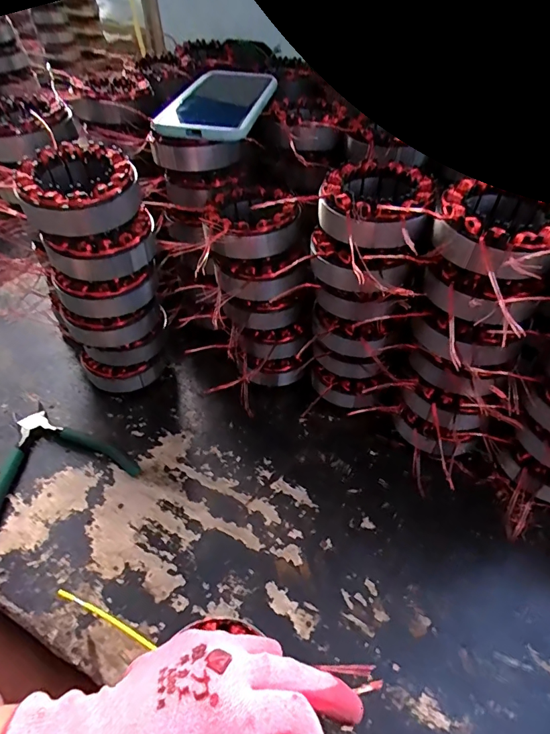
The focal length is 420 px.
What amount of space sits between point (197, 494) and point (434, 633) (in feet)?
0.718

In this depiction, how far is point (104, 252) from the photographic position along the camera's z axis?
0.330 m

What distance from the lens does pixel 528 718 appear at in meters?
0.275

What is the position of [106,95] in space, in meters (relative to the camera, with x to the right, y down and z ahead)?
(-0.176, -0.283, 0.437)

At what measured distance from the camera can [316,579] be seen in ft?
1.097

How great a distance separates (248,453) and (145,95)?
16.02 inches

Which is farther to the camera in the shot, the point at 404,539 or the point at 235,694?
the point at 404,539

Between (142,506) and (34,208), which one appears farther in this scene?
(142,506)

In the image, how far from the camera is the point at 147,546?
35.1 cm

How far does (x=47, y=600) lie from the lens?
1.046 feet

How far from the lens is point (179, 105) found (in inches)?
15.69

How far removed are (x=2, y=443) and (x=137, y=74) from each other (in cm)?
44.0

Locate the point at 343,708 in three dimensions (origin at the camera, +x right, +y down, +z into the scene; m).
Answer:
(0.039, 0.194, 0.238)

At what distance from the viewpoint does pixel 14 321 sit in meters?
0.524

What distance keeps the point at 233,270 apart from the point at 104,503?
0.785ft

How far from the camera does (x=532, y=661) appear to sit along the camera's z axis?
297mm

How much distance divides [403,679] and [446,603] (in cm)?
6.4

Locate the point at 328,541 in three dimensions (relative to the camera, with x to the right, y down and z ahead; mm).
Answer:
(45, 148, 356)

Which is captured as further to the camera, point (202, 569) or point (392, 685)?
point (202, 569)

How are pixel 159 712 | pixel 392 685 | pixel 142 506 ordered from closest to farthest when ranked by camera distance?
pixel 159 712 < pixel 392 685 < pixel 142 506

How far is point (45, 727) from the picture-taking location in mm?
208

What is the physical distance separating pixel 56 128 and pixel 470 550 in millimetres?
515

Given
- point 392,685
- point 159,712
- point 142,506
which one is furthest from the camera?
point 142,506
